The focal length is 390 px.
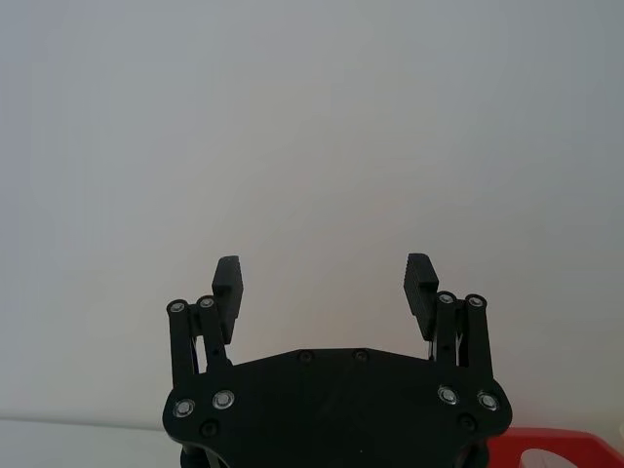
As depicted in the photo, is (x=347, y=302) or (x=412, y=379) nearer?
(x=412, y=379)

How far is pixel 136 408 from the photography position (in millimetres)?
497

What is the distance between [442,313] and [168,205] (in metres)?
0.349

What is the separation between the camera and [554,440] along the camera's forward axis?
44.2 cm

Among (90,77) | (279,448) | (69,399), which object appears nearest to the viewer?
(279,448)

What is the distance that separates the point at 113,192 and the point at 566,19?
19.63 inches

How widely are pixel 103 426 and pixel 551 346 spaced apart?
22.64 inches

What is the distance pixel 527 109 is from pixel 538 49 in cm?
5.8

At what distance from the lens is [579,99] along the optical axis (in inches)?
15.52

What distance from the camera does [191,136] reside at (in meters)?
0.402

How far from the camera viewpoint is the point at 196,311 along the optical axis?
0.492 ft

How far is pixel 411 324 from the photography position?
450mm

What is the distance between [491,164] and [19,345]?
23.60 inches

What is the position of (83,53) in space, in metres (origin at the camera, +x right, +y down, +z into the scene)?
(-0.229, -0.184, 0.382)

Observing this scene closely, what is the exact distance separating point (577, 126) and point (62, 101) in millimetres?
540

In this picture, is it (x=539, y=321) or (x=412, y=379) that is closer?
(x=412, y=379)

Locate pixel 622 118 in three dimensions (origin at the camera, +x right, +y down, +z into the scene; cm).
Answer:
(32.9, -12.4, 40.2)

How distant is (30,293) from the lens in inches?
17.79

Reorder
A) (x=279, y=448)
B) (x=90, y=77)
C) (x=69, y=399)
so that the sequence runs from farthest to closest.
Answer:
(x=69, y=399)
(x=90, y=77)
(x=279, y=448)

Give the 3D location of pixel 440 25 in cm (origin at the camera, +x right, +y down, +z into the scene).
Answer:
(12.7, -20.6, 37.4)

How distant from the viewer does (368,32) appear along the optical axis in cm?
37.5

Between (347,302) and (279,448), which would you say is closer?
(279,448)

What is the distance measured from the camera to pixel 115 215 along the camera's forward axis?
1.388ft
